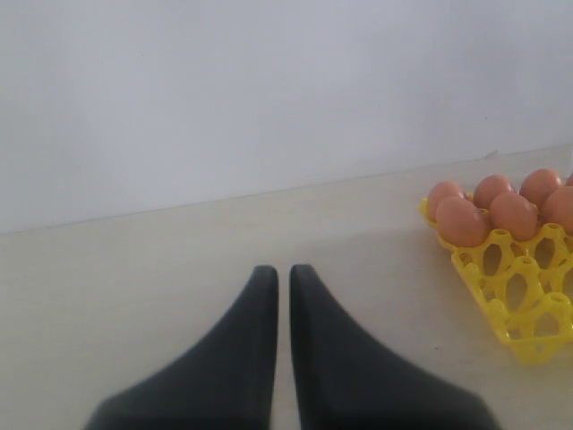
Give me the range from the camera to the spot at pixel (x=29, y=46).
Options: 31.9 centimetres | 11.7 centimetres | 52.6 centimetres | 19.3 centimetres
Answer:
52.6 centimetres
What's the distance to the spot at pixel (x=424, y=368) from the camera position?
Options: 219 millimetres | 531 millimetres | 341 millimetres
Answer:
341 millimetres
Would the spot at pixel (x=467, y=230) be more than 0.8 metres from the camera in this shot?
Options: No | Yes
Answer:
No
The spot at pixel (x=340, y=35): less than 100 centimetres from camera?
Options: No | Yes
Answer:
Yes
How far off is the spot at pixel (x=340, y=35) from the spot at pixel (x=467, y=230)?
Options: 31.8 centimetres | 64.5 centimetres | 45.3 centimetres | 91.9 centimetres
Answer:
31.8 centimetres
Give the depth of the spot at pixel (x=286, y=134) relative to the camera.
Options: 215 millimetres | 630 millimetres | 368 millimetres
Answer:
630 millimetres
